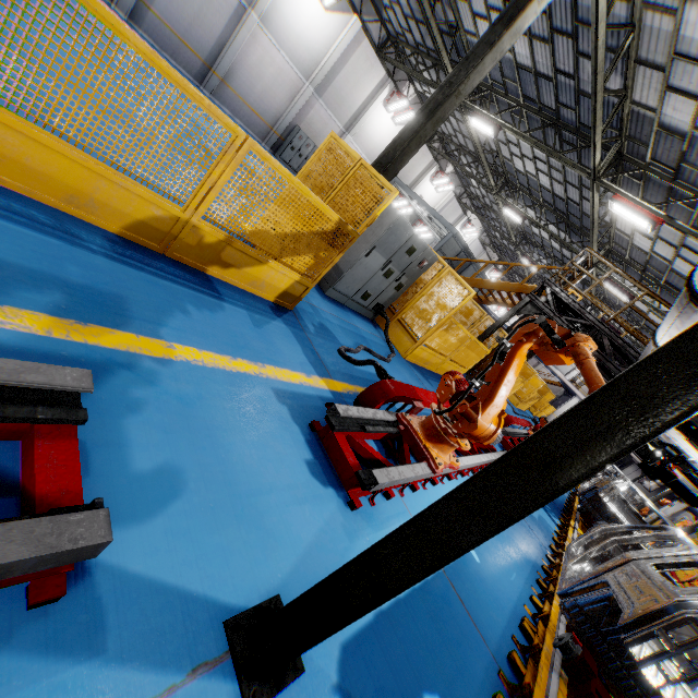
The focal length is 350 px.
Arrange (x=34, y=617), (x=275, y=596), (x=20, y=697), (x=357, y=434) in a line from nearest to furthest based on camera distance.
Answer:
(x=20, y=697) < (x=34, y=617) < (x=275, y=596) < (x=357, y=434)

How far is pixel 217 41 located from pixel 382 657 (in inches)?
894

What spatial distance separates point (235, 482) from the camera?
2332 mm

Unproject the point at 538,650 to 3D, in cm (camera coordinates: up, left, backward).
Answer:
(-285, -179, -330)

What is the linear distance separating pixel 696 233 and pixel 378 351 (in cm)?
1101

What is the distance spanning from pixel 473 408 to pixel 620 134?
13.0 meters

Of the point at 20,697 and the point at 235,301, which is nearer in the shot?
the point at 20,697

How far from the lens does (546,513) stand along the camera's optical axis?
26.8 feet

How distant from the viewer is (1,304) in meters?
2.01

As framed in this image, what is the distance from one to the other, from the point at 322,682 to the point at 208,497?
115 cm

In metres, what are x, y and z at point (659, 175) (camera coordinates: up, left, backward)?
(5.69, -10.14, -11.41)

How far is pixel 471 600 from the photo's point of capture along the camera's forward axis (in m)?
3.39

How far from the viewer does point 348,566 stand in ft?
4.90

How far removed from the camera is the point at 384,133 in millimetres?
24016

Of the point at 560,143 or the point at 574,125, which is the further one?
the point at 560,143

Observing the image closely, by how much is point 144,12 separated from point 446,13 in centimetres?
1260

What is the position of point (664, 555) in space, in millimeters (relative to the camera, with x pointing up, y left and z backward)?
(-1911, -2919, -3227)

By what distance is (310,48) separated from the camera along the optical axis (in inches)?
725

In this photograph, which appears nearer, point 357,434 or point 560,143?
point 357,434

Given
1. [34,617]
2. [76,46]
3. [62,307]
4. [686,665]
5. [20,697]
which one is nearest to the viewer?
[20,697]

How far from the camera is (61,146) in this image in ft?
8.82

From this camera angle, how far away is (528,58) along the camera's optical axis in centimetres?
1228

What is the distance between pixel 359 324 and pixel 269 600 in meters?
6.12
